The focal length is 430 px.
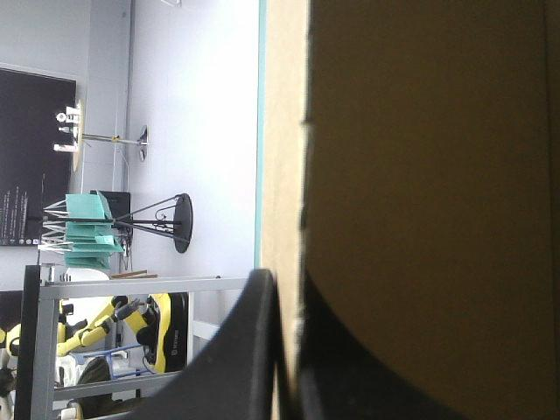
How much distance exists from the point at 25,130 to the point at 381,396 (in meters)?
4.820

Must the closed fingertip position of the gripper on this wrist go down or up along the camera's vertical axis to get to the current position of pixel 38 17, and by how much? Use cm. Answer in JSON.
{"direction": "up", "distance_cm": 173.4}

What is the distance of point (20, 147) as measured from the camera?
416.0 cm

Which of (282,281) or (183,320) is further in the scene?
(183,320)

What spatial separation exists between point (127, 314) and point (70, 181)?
193.9 cm

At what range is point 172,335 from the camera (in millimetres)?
2967

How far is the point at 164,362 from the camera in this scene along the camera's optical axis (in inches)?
115.08

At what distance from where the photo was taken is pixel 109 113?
4744 millimetres

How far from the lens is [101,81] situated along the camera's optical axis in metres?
4.698

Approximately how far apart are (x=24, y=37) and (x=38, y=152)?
1137 mm

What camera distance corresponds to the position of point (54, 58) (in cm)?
442.3

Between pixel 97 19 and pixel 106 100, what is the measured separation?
850 mm

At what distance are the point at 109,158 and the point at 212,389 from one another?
4.994 meters

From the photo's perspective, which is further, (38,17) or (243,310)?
(38,17)

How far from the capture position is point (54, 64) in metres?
4.422

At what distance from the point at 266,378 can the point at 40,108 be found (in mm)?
4872

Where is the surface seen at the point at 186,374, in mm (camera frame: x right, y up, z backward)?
(-14, -30, -70)

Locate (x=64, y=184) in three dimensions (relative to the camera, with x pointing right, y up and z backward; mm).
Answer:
(-2132, 42, -4386)

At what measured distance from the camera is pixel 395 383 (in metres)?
0.067

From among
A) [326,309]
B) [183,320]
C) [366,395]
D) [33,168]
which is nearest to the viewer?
[366,395]

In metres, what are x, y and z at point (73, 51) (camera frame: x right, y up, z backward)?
(-2.098, 1.425, -4.529)

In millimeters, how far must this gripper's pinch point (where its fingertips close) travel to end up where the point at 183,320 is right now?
3084

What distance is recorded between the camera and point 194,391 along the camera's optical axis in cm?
6.5

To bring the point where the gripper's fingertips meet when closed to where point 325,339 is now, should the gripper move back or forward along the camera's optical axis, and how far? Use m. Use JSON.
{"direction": "back", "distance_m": 0.039}

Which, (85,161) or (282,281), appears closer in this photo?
(282,281)

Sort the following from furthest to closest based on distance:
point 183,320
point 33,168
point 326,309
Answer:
point 33,168 > point 183,320 > point 326,309

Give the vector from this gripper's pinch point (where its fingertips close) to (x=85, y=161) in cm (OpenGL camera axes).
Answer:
(-200.4, 31.5, -444.6)
